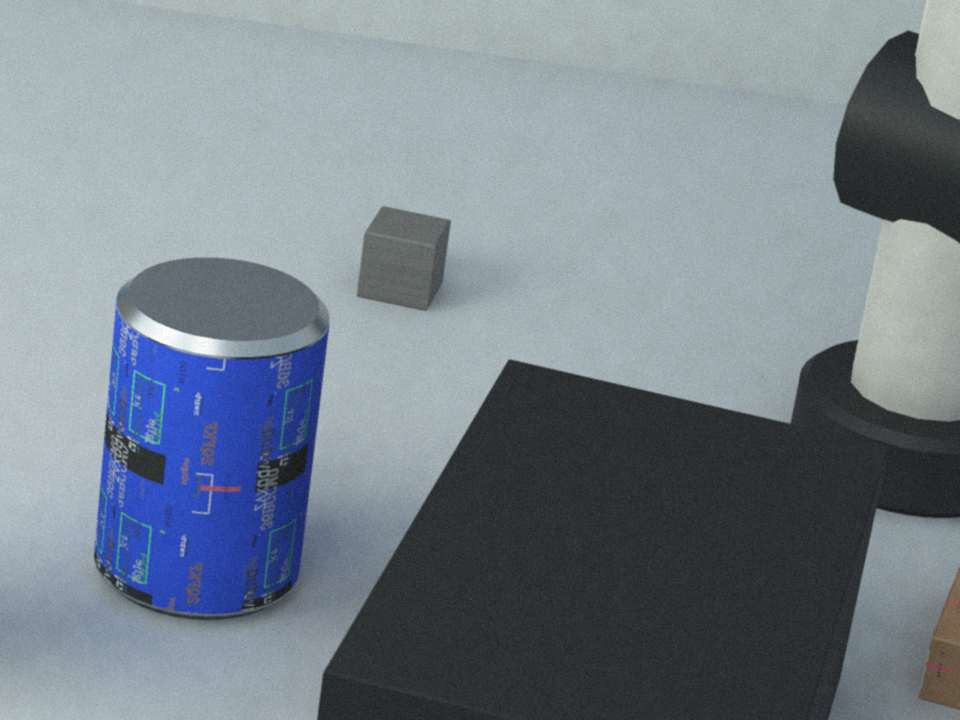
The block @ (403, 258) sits 133.0 cm from the camera.
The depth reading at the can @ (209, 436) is 105.1 cm.
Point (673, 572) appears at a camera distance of 96.8 cm.
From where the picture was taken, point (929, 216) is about 118.8 cm away.
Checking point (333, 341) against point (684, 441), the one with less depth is point (684, 441).
